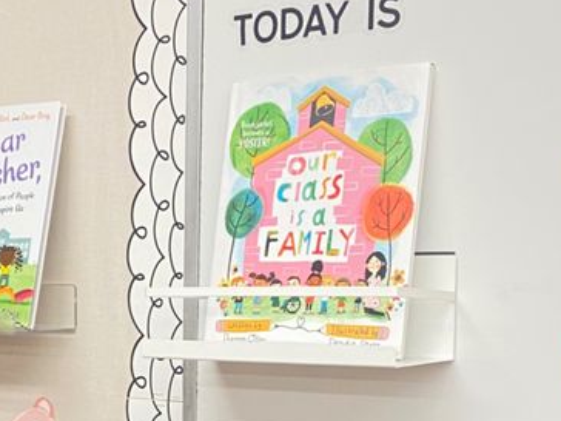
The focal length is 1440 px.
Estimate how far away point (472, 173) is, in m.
1.325
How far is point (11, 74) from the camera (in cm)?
158.5
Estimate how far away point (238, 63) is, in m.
1.439
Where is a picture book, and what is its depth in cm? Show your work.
Position in the image: (321, 202)
Opposite edges: (287, 338), (352, 73)
Apparent size = √((352 - 287)² + (338 - 73)²) = 273 px
Real size ≈ 25.6 cm
Depth = focal length · real size / apparent size = 1440 · 25.6 / 273 = 135.0 cm
